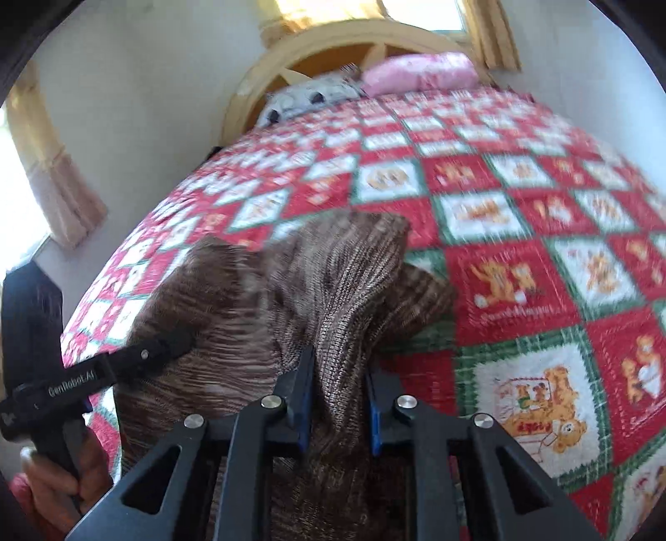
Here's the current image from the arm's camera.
Depth to the spot at (333,207), please. Answer: 29.6cm.
The spot at (349,361) is less than 15cm from camera, true? Answer: Yes.
Need depth of the spot at (252,187) from the camera. Answer: 43.8cm.
Say whether the spot at (397,358) sits closer to the lens than the spot at (398,410) does. Answer: No.
Need the camera-distance difference: the spot at (200,270) minus the spot at (132,398). Answer: 6.9cm.
